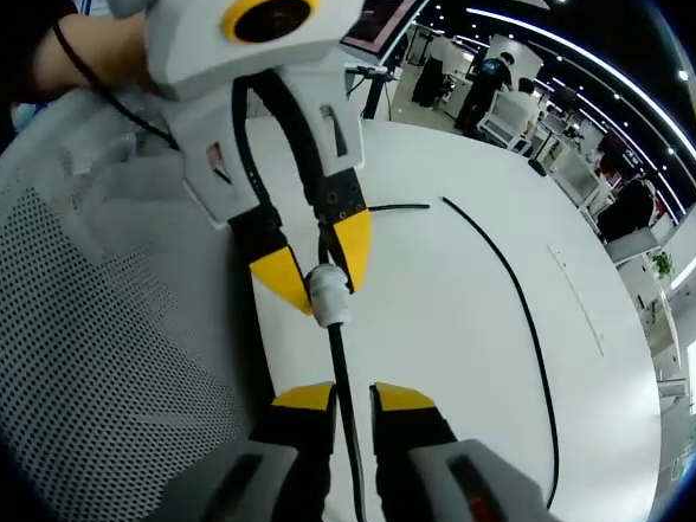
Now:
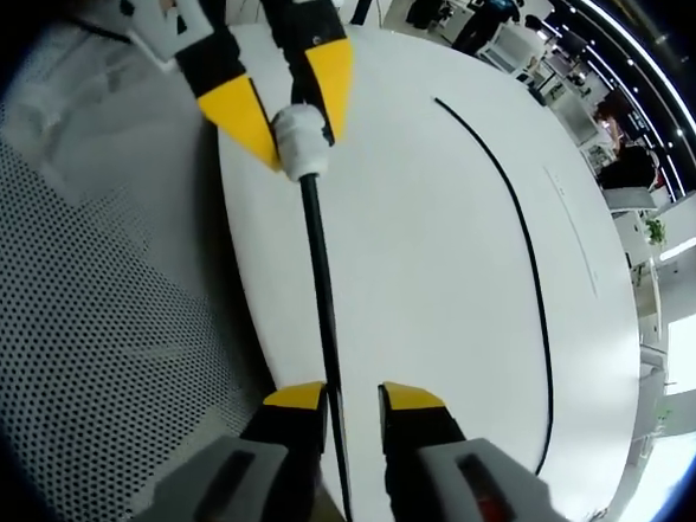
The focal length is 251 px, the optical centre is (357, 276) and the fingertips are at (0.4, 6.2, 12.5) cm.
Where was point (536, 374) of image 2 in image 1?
[540, 430]
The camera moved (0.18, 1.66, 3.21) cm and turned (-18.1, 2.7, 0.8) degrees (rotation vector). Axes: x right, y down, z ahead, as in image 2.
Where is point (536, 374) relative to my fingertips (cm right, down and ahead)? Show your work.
In image 1: (540, 430)
Lens distortion: too large to triangulate
Depth ~ 23.1 cm
Right of the camera ~ 21.9 cm
Down from the camera ~ 12.0 cm
From the fingertips = (right, down, depth) - fingertips = (21.9, 12.0, 23.1) - (0.4, 6.2, 12.5) = (21.5, 5.8, 10.6) cm
Would closing now pinch that exact spot? no
